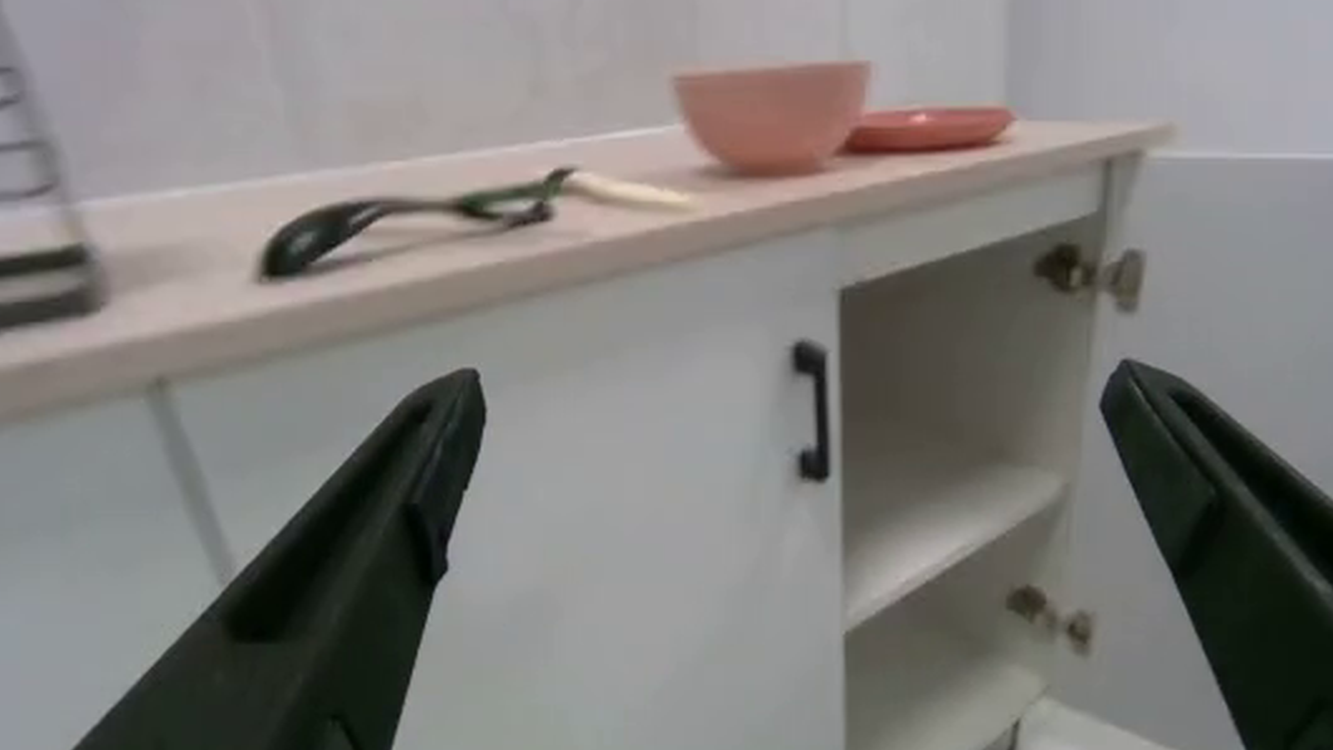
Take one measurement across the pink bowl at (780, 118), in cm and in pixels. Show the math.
True size ≈ 12.9 cm
Edge pixels: (685, 118), (858, 118)
Size in pixels = 858 - 685 = 173 px
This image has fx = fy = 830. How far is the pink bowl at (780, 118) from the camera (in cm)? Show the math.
Depth = focal length * true size / size in pixels = 830 * 12.9 / 173 = 61.9 cm
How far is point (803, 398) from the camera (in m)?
0.580
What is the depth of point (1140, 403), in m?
0.116
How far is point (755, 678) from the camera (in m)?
0.628
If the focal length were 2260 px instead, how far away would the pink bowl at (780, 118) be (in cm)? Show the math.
Depth = focal length * true size / size in pixels = 2260 * 12.9 / 173 = 168.5 cm
